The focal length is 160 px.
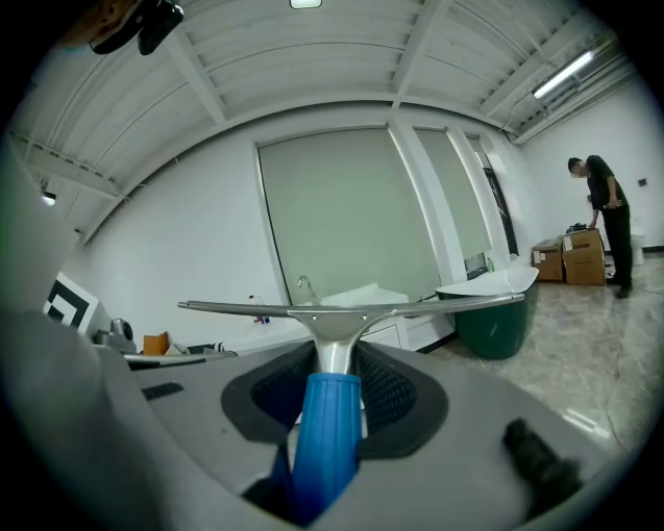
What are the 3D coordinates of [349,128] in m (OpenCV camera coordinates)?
(0.206, -1.643, 1.524)

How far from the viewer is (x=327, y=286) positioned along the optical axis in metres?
1.477

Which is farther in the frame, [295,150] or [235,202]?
[295,150]

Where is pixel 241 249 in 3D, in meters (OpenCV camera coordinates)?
(-0.787, -0.139, 1.257)

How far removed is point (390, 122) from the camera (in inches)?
58.28

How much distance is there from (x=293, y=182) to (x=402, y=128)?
144.1cm

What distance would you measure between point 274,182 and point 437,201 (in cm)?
169.7

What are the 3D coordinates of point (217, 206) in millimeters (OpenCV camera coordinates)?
(-1091, -558, 1258)

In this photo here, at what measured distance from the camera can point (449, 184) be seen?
1.594m

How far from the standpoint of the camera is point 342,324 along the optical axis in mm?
110

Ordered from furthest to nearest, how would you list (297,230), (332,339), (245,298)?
1. (297,230)
2. (245,298)
3. (332,339)

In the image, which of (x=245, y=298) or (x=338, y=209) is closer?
(x=245, y=298)

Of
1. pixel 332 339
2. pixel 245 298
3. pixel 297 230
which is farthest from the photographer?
pixel 297 230

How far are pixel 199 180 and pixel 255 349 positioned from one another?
174.5cm

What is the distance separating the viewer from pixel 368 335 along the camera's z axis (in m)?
0.793

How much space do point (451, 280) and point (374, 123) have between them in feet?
6.763

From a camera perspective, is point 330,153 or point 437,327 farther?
point 330,153

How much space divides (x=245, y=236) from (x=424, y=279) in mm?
1817

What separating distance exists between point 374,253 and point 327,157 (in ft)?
3.767

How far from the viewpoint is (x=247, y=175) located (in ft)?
4.197

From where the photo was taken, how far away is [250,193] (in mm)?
1276

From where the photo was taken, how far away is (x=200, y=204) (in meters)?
1.250

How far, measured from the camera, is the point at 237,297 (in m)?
1.244
